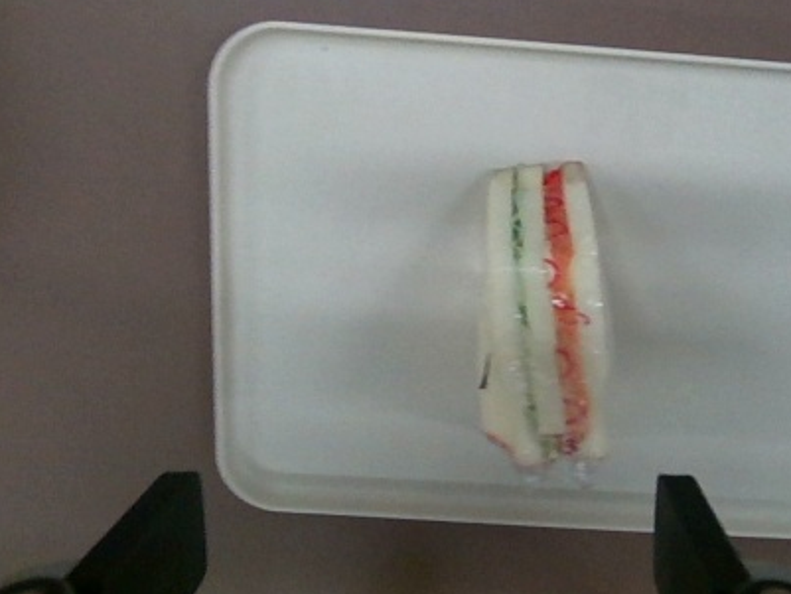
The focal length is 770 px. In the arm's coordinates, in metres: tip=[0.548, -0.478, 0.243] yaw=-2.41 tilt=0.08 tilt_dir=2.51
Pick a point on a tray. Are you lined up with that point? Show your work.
Tray: pixel (744, 247)
Where the gripper would land: (458, 227)
Offset right in the picture ≈ 0.150 m
Offset up in the picture ≈ -0.012 m
Picture right, in the arm's axes = (cos(yaw), sin(yaw)) = (cos(-2.41), sin(-2.41)) = (-0.744, -0.668)
Picture up, in the arm's axes = (-sin(yaw), cos(yaw)) = (0.668, -0.744)
Move = offset right * picture right + offset up * picture up = 0.150 * (-0.744, -0.668) + (-0.012) * (0.668, -0.744) = (-0.120, -0.091) m
Goal = tip + move = (0.548, -0.478) + (-0.120, -0.091) = (0.428, -0.569) m
Length of the move = sqrt((-0.120)^2 + (-0.091)^2) = 0.151 m
Lined up (within 0.02 m)? 0.151 >= 0.02, so no
